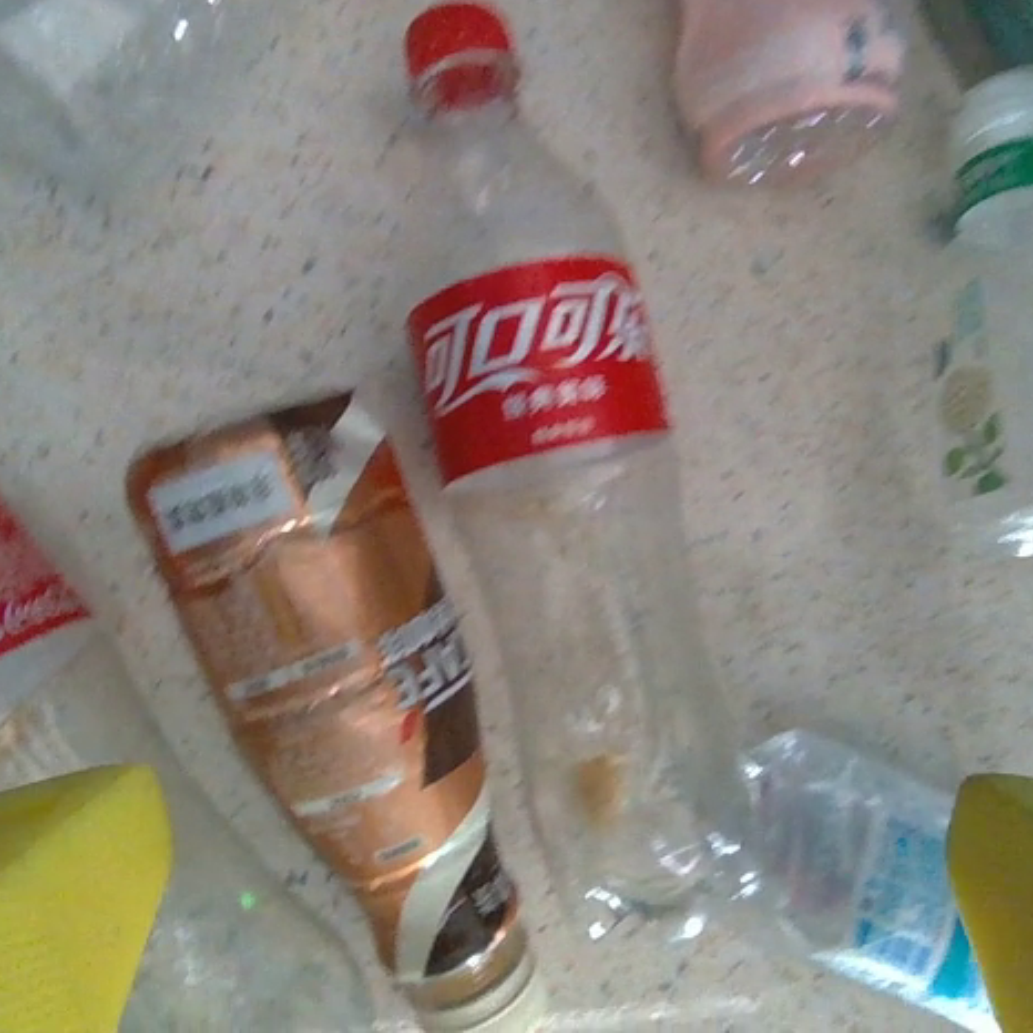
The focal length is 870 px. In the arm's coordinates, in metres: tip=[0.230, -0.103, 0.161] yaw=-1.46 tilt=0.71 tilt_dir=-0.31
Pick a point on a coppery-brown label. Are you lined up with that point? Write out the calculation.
Coppery-brown label: pixel (333, 679)
Spot straight below the gripper: (404, 728)
Error right in the image ≈ -0.016 m
Error up in the image ≈ 0.010 m
Image right, in the arm's axes = (cos(yaw), sin(yaw)) = (cos(-1.46), sin(-1.46)) = (0.111, -0.994)
Image up, in the arm's axes = (-sin(yaw), cos(yaw)) = (0.994, 0.111)
Move = error right * image right + error up * image up = -0.016 * (0.111, -0.994) + 0.010 * (0.994, 0.111) = (0.008, 0.017) m
New position = tip + move = (0.230, -0.103) + (0.008, 0.017) = (0.238, -0.086) m
Distance to move = sqrt(0.008^2 + 0.017^2) = 0.019 m
Lined up (within 0.02 m)? 0.019 < 0.02, so yes
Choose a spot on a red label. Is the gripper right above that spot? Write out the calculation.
Red label: pixel (544, 391)
Spot straight below the gripper: (404, 728)
Error right in the image ≈ 0.029 m
Error up in the image ≈ 0.075 m
Image right, in the arm's axes = (cos(yaw), sin(yaw)) = (cos(-1.46), sin(-1.46)) = (0.111, -0.994)
Image up, in the arm's axes = (-sin(yaw), cos(yaw)) = (0.994, 0.111)
Move = error right * image right + error up * image up = 0.029 * (0.111, -0.994) + 0.075 * (0.994, 0.111) = (0.078, -0.021) m
New position = tip + move = (0.230, -0.103) + (0.078, -0.021) = (0.308, -0.124) m
Distance to move = sqrt(0.078^2 + (-0.021)^2) = 0.081 m
Lined up (within 0.02 m)? 0.081 >= 0.02, so no
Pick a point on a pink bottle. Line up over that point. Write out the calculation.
Pink bottle: pixel (788, 58)
Spot straight below the gripper: (404, 728)
Error right in the image ≈ 0.103 m
Error up in the image ≈ 0.184 m
Image right, in the arm's axes = (cos(yaw), sin(yaw)) = (cos(-1.46), sin(-1.46)) = (0.111, -0.994)
Image up, in the arm's axes = (-sin(yaw), cos(yaw)) = (0.994, 0.111)
Move = error right * image right + error up * image up = 0.103 * (0.111, -0.994) + 0.184 * (0.994, 0.111) = (0.194, -0.082) m
New position = tip + move = (0.230, -0.103) + (0.194, -0.082) = (0.424, -0.185) m
Distance to move = sqrt(0.194^2 + (-0.082)^2) = 0.211 m
Lined up already (within 0.02 m)? 0.211 >= 0.02, so no
